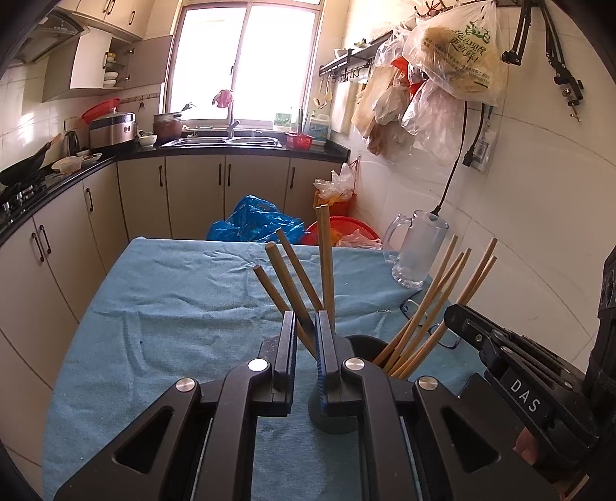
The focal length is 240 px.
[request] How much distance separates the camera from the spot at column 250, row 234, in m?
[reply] 0.828 m
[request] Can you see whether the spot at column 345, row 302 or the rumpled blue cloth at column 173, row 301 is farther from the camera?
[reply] The spot at column 345, row 302
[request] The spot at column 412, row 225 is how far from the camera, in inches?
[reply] 17.2 in
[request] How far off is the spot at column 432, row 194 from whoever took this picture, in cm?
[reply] 66.6 cm
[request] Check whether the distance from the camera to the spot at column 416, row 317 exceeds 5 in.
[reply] Yes
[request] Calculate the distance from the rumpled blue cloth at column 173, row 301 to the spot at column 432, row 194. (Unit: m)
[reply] 0.751 m
